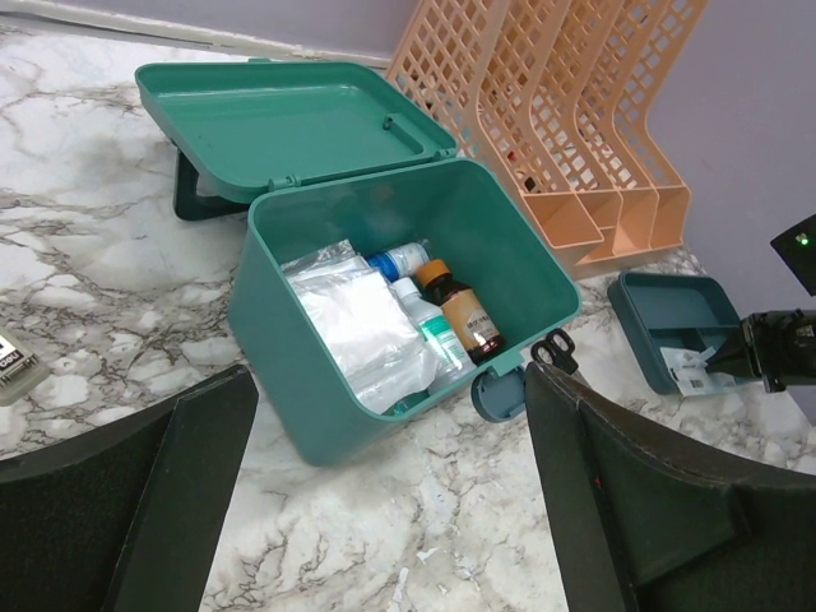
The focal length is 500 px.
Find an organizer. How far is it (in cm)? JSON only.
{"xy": [333, 156], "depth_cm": 39.8}
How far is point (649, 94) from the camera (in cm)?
66.9
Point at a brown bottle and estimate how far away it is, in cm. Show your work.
Pixel: (457, 300)
Opposite edges: (446, 318), (476, 298)
Span in the image = √((476 - 446)² + (318 - 298)²) = 36 px
Real span ≈ 3.2 cm
Depth = focal length × real span / span in the image = 500 × 3.2 / 36 = 44.4 cm
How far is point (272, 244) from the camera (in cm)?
33.6
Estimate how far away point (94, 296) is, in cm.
34.8
